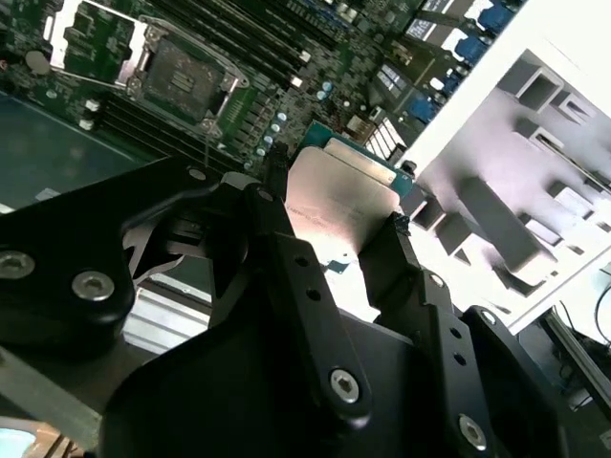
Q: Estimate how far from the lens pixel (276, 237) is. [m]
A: 0.089 metres
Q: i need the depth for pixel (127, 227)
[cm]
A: 7.9 centimetres
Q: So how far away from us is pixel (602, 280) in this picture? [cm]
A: 141.1 centimetres
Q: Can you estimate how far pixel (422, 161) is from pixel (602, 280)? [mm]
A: 1598 millimetres
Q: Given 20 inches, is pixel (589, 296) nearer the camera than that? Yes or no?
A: no
